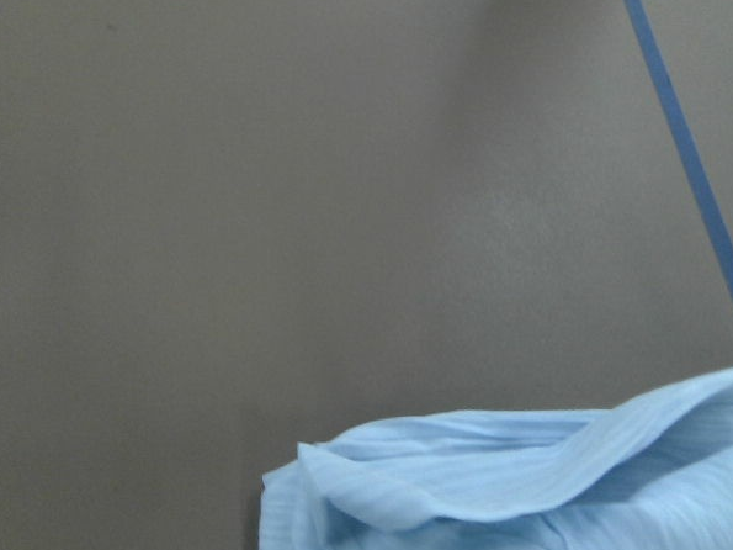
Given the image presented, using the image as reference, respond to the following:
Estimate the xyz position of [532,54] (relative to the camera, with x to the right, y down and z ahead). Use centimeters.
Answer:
(8.7, -11.5, 30.1)

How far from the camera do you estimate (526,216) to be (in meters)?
0.264

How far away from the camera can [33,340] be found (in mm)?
224

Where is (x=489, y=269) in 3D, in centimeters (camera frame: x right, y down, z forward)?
(5.4, -0.2, 25.2)

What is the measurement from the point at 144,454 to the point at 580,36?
293 millimetres

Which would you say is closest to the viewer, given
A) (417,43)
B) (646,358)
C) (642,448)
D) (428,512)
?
(428,512)

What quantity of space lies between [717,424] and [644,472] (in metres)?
0.039

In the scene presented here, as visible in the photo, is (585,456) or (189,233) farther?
(189,233)

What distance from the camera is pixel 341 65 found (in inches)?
11.35

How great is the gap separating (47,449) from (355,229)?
14.8cm

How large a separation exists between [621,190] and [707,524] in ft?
0.484

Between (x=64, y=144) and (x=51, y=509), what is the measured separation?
155 mm

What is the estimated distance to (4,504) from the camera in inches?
7.93

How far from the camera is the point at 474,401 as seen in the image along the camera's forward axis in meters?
0.229

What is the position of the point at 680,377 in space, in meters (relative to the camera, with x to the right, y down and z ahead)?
(0.132, 0.043, 0.240)

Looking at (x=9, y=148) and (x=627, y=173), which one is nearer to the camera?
(x=9, y=148)

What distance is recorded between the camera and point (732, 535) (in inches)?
7.92

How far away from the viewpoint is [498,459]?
0.213m

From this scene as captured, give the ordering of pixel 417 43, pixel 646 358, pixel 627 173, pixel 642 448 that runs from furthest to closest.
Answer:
pixel 417 43 > pixel 627 173 > pixel 646 358 > pixel 642 448

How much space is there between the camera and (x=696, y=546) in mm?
199

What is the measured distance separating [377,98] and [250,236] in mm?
95

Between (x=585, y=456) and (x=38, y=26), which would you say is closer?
(x=585, y=456)

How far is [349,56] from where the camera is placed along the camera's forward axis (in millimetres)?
291
